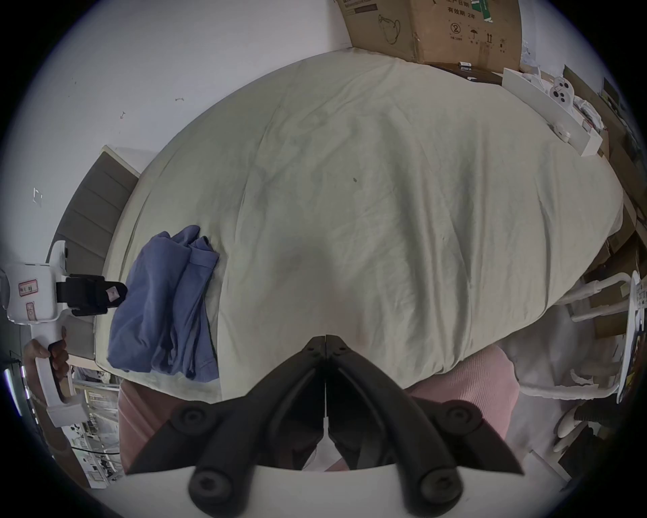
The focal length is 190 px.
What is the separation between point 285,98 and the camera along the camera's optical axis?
0.337m

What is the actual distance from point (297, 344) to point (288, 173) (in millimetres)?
189

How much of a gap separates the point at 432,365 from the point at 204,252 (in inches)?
9.75

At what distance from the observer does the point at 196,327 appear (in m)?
0.164

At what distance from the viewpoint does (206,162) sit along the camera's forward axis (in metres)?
0.323

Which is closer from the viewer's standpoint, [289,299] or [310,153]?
[289,299]

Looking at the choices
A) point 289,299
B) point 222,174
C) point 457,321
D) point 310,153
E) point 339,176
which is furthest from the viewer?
point 222,174

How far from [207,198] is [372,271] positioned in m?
0.271

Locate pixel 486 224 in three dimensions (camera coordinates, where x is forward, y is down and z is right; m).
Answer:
(0.125, -0.030, 0.142)

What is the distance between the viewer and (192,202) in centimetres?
27.4

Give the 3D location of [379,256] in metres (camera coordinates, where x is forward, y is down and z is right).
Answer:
(0.147, -0.002, 0.044)

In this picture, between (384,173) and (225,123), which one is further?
(225,123)

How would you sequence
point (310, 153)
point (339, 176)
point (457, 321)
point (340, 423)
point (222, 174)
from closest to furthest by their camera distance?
point (340, 423)
point (457, 321)
point (339, 176)
point (310, 153)
point (222, 174)

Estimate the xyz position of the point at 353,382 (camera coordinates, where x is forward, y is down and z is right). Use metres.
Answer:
(0.063, 0.047, 0.011)

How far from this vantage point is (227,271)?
0.608 ft

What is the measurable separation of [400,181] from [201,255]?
23.0cm

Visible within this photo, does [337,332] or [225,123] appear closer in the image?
[337,332]

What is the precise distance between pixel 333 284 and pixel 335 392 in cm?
8.6

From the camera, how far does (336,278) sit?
0.151m

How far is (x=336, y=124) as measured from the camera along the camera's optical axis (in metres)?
0.231

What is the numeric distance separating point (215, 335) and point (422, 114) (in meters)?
0.376

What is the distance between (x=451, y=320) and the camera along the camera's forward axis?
0.372 feet

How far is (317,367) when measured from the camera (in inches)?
2.99
